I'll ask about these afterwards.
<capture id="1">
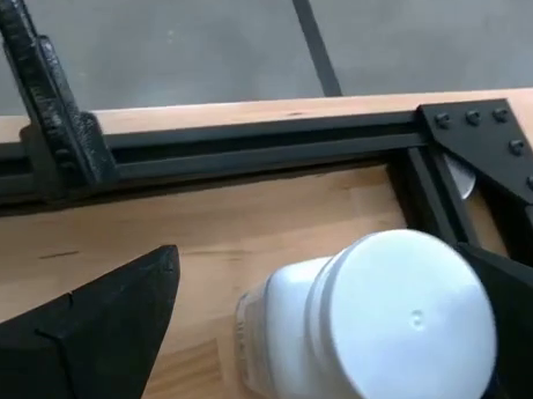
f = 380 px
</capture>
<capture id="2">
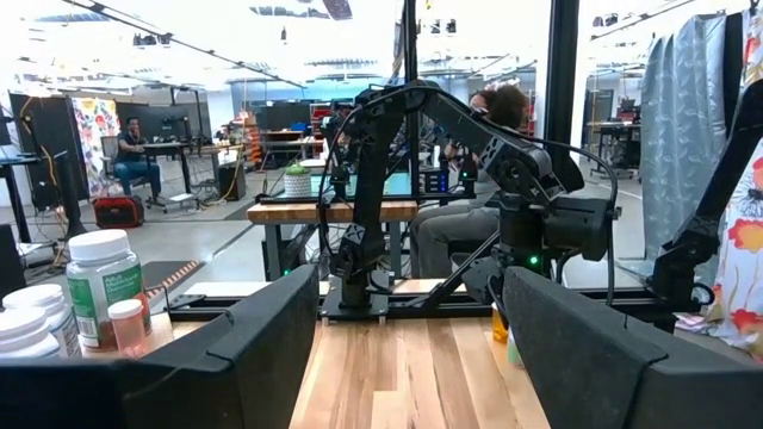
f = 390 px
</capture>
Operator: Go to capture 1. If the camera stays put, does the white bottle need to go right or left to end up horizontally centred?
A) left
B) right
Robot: A) left
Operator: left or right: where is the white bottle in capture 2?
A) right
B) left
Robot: B) left
